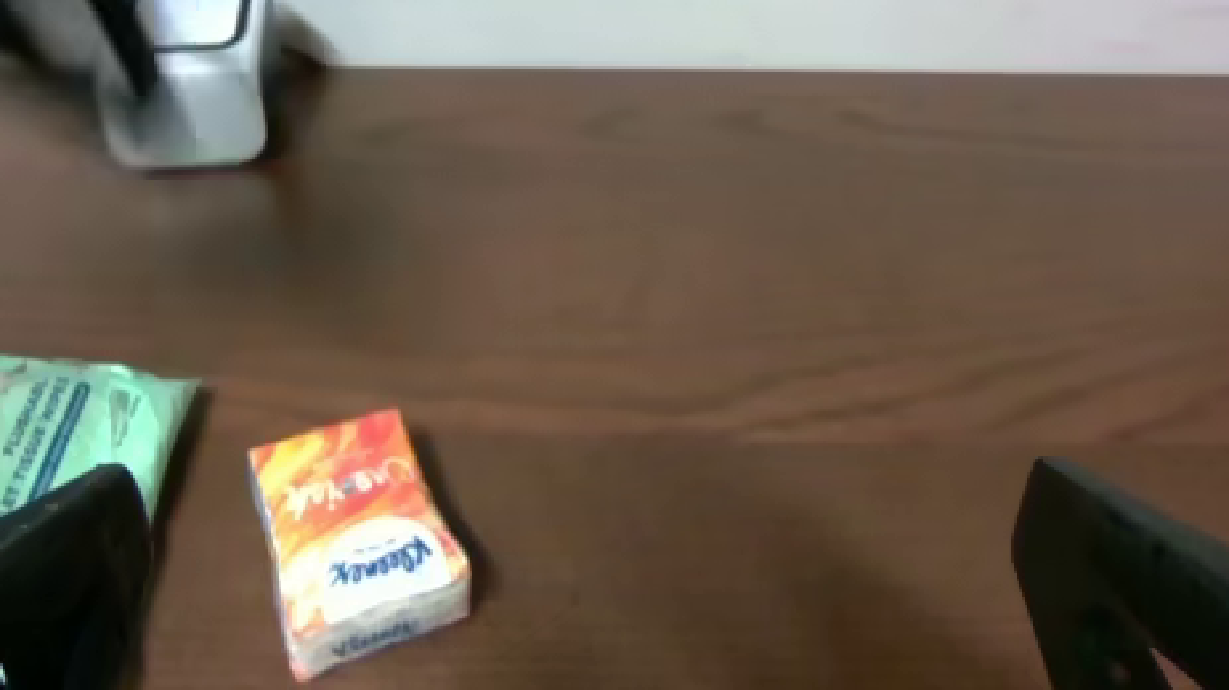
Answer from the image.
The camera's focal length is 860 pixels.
For a two-finger grasp, how wide is the orange pack near <359, 537>?
A) 9.7 centimeters
B) 4.9 centimeters
C) 19.0 centimeters
B
how long the orange pack near <359, 537> is?
A) 4.4 centimeters
B) 7.0 centimeters
B
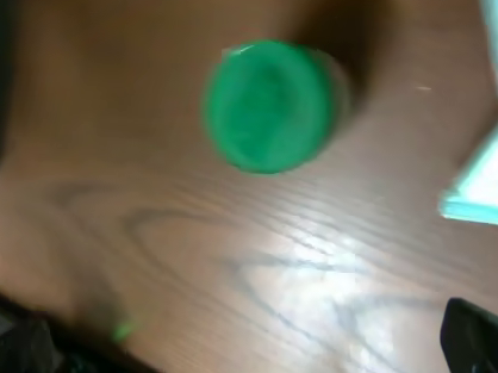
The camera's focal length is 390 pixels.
For a two-finger grasp, how wide is the green lid near <268, 106>?
A) 3.7 centimeters
B) 6.3 centimeters
B
